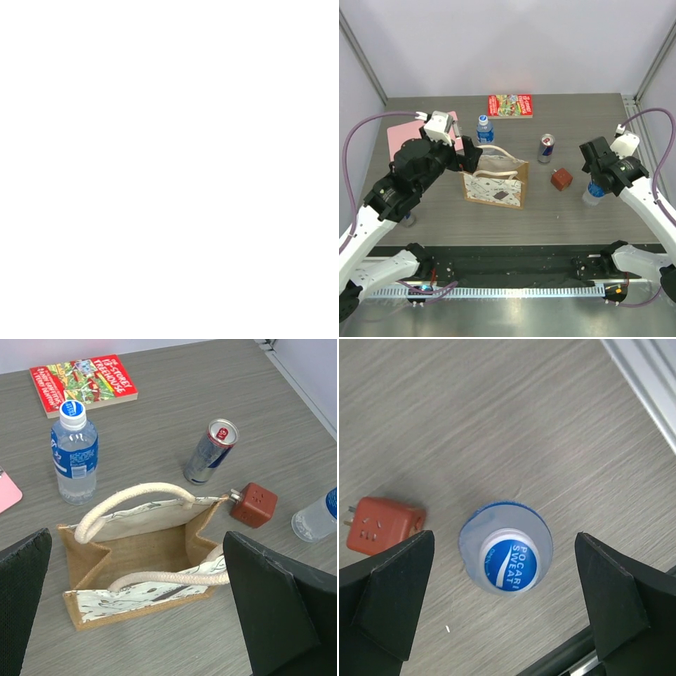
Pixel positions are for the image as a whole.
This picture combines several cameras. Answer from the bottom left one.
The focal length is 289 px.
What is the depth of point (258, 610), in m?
0.106
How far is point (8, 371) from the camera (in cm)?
60.3
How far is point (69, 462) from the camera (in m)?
0.377
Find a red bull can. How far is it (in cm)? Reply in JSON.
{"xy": [210, 452], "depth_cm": 47.0}
